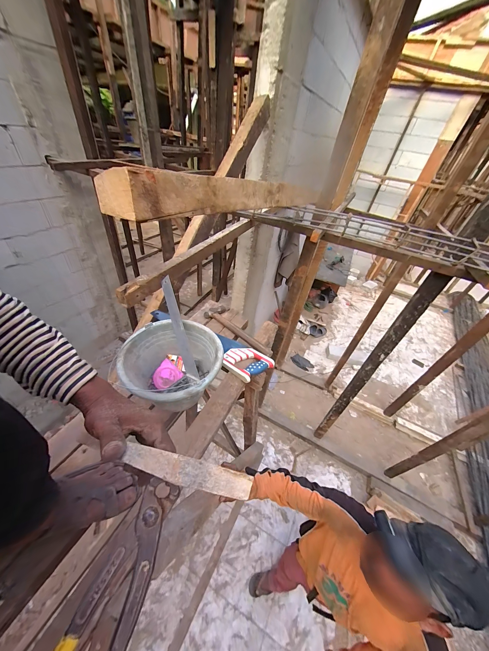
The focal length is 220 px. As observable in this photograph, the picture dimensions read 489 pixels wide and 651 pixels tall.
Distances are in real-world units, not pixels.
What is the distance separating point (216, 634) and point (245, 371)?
1637mm

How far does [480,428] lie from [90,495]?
181.4cm

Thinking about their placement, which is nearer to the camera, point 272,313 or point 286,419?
point 286,419

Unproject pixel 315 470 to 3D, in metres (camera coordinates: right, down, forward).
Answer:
(0.575, 1.182, 1.828)

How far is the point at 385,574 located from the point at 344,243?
1.101 m

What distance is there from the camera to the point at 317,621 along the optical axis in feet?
4.222

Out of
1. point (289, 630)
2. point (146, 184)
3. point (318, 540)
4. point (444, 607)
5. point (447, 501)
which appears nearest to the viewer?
point (146, 184)

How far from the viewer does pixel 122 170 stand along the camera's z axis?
0.926 ft

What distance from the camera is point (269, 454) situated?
187.5cm

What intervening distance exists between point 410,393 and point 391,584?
1.827 meters

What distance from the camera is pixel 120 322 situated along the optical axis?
7.817 ft

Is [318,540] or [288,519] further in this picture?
[288,519]

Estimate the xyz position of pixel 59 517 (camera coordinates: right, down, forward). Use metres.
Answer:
(-0.314, 0.326, 0.380)

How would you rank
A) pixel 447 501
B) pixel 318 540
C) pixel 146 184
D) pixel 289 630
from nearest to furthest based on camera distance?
1. pixel 146 184
2. pixel 318 540
3. pixel 289 630
4. pixel 447 501

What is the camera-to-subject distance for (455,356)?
1.656 metres

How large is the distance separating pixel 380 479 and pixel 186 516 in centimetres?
199.5

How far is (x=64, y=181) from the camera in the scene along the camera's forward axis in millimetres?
1525

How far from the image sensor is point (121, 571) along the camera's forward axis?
163mm

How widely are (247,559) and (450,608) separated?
56.18 inches

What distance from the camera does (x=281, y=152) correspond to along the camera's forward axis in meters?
1.298

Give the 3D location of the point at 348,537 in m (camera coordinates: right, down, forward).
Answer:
(0.321, 0.654, 0.690)

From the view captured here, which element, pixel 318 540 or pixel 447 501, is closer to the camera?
pixel 318 540

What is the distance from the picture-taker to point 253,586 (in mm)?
1346
